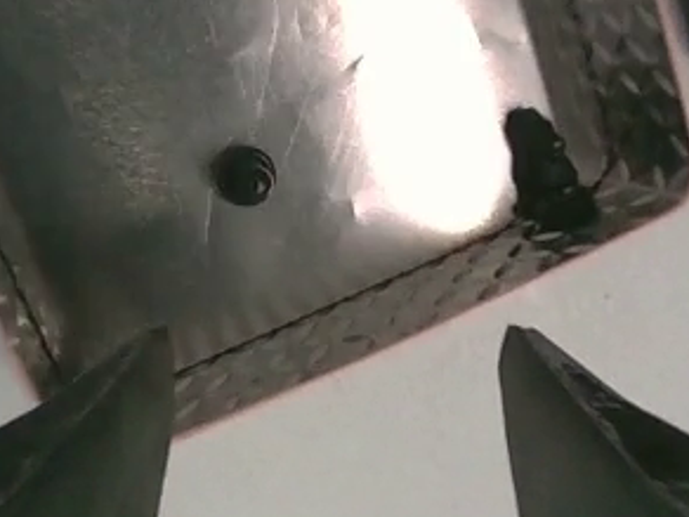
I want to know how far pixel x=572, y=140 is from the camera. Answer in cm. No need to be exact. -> 26 cm
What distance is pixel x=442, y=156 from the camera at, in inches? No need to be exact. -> 10 in
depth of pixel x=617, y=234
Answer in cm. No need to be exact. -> 23 cm
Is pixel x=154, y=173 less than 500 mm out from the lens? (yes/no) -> Yes
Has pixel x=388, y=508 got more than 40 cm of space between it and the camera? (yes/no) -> No
